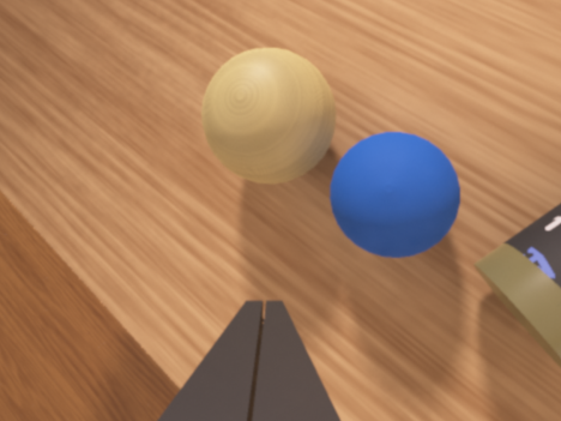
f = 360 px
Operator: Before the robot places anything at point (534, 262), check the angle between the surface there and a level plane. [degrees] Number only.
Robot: 47
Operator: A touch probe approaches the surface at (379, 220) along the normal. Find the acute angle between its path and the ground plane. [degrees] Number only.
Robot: 64
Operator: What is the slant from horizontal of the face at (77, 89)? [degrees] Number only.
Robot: 0
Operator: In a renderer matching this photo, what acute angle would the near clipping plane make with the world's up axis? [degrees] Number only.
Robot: 70
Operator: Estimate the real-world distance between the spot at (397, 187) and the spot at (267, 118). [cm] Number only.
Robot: 5.9
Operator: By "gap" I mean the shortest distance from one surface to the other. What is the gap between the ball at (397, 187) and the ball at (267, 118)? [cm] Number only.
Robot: 0.9
